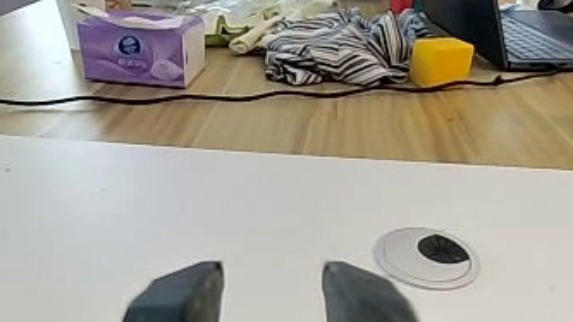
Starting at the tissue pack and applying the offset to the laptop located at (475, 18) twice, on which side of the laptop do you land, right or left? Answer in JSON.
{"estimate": "right"}
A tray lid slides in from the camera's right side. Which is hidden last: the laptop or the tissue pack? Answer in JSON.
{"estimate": "the tissue pack"}
